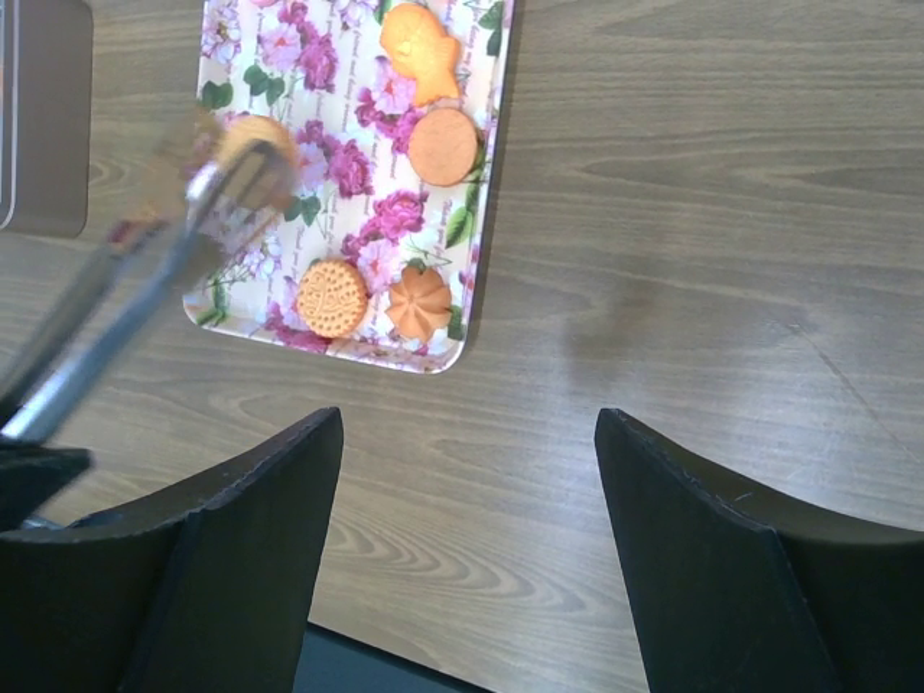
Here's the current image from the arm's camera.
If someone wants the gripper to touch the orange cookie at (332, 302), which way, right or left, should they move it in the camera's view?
left
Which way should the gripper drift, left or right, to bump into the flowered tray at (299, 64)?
left
